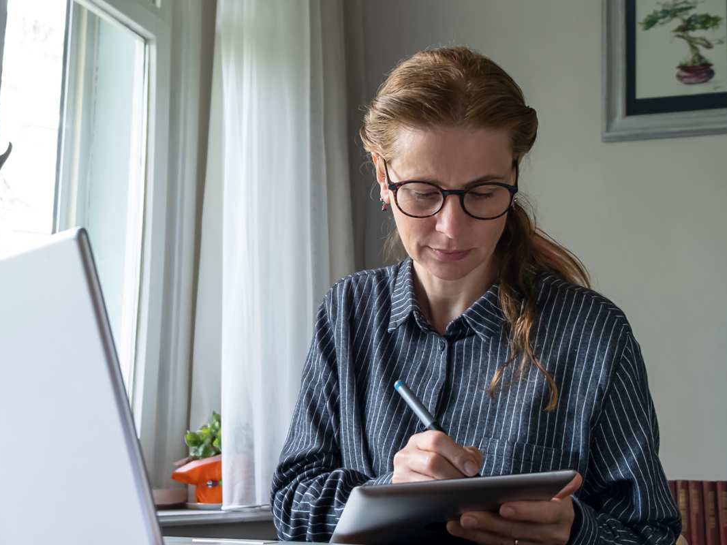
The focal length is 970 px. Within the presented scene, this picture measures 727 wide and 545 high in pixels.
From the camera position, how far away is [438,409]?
50.1 inches

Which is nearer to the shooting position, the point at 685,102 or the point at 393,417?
the point at 393,417

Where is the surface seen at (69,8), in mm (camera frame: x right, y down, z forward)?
(-653, -586, 2132)

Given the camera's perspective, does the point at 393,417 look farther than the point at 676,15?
No

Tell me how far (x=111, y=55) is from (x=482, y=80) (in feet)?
4.25

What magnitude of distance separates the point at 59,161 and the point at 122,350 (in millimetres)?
467

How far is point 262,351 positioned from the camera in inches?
85.3

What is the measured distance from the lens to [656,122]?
2.70 m

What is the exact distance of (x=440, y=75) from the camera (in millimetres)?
1278

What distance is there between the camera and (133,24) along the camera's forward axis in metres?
2.29

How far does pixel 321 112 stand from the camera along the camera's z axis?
246 centimetres

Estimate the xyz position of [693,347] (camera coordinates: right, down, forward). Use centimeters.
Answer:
(86, 20, 259)

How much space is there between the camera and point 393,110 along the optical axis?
4.16 ft

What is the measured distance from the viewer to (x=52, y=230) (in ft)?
6.76

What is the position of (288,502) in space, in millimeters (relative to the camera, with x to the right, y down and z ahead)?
(-94, 289, 1220)

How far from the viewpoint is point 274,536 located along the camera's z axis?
2174mm

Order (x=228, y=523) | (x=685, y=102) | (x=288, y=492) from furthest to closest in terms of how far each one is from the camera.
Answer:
(x=685, y=102) → (x=228, y=523) → (x=288, y=492)

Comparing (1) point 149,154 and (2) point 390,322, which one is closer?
(2) point 390,322

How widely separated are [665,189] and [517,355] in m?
1.60

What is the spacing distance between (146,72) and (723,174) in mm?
1541

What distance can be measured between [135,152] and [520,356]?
4.57 feet

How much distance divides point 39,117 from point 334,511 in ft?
4.10

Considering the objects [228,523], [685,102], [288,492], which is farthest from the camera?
[685,102]
